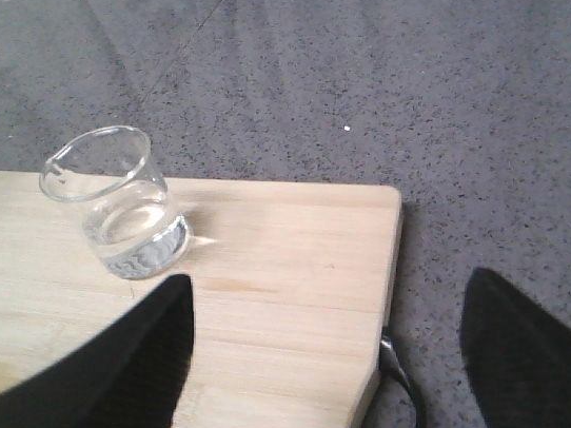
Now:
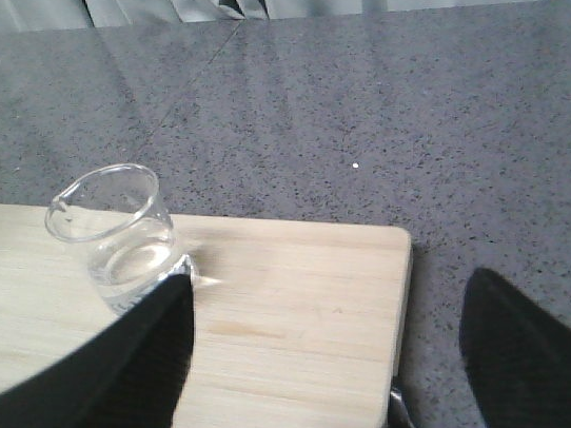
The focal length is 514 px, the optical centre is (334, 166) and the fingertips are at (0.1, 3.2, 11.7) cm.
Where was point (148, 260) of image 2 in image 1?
[142, 220]
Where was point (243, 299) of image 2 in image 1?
[238, 257]
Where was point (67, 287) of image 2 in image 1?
[64, 247]
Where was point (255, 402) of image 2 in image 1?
[250, 352]
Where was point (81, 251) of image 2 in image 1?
[76, 212]
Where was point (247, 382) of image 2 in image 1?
[242, 334]
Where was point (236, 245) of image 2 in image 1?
[230, 206]
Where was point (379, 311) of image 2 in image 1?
[370, 266]
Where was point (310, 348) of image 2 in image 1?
[303, 301]
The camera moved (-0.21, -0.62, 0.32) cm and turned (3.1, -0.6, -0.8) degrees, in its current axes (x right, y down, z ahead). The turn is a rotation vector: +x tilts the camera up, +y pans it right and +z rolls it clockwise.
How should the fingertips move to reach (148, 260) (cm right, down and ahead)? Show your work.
In image 1: (142, 220)
Lens distortion: small
With the camera's turn undone = (142, 220) rotated by (-3.1, 0.6, 0.8) degrees = (146, 245)
Parallax in y = 245 - 260 = -15 px
Pixels from centre = 245 - 166 = 79 px
Depth = (focal length * move down - pixels from centre * move ahead) / parallax = (514 * (-0.62) - 79 * 0.32) / (-15) = (-318.68 - 25.28) / (-15) = -343.96 / (-15) = 22.9 cm
Right of the camera = (x - centre x) * depth / focal length = (148 - 334) * 22.9 / 514 = -8.3 cm
Down from the camera = (y - centre y) * depth / focal length = (260 - 166) * 22.9 / 514 = 4.2 cm
Offset = (right, down, depth) - fingertips = (-8.3, 4.2, 22.9) - (0.1, 3.2, 11.7) = (-8.4, 1.0, 11.2) cm
Between the fingers? no
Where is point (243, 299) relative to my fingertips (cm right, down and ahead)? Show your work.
In image 1: (238, 257)
Lens distortion: small
With the camera's turn undone = (238, 257) rotated by (-3.1, 0.6, 0.8) degrees = (241, 284)
Parallax in y = 284 - 299 = -15 px
Pixels from centre = 284 - 166 = 118 px
Depth = (focal length * move down - pixels from centre * move ahead) / parallax = (514 * (-0.62) - 118 * 0.32) / (-15) = (-318.68 - 37.76) / (-15) = -356.44 / (-15) = 23.8 cm
Right of the camera = (x - centre x) * depth / focal length = (243 - 334) * 23.8 / 514 = -4.2 cm
Down from the camera = (y - centre y) * depth / focal length = (299 - 166) * 23.8 / 514 = 6.2 cm
Offset = (right, down, depth) - fingertips = (-4.2, 6.2, 23.8) - (0.1, 3.2, 11.7) = (-4.3, 3.0, 12.1) cm
Between the fingers? no
